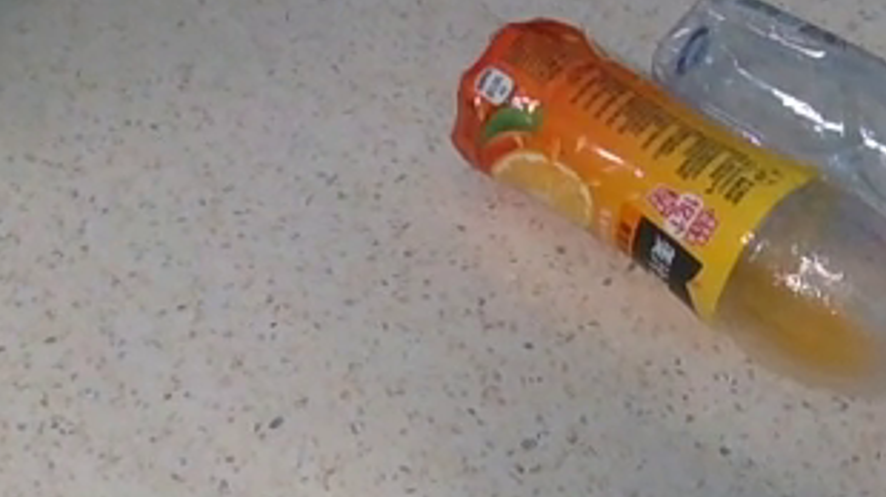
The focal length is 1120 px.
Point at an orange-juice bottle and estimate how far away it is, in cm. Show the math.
Position in the image: (767, 249)
Endpoints: (689, 304), (784, 162)
Size in the image = √((784 − 689)² + (304 − 162)²) = 171 px
Actual size ≈ 5.5 cm
Distance from the camera = focal length × actual size / size in the image = 1120 × 5.5 / 171 = 36.0 cm
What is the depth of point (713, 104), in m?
0.420
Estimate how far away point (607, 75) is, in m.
0.393
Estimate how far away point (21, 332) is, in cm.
41.5
